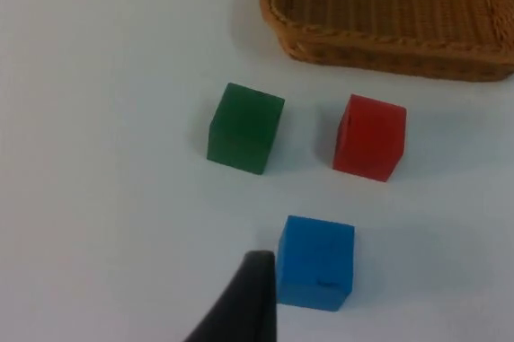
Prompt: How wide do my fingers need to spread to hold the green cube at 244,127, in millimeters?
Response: Around 51 millimeters, I'd say.

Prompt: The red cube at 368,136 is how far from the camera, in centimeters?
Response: It's roughly 44.7 centimeters from the lens.

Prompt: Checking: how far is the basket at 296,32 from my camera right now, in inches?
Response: Estimated at 18.9 inches.

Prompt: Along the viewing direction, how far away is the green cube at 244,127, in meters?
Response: 0.432 meters from the camera.

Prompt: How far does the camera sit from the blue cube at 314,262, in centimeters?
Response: 37.9 centimeters, roughly.

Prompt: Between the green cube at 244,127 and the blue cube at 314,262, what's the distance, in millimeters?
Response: Somewhere around 119 millimeters.

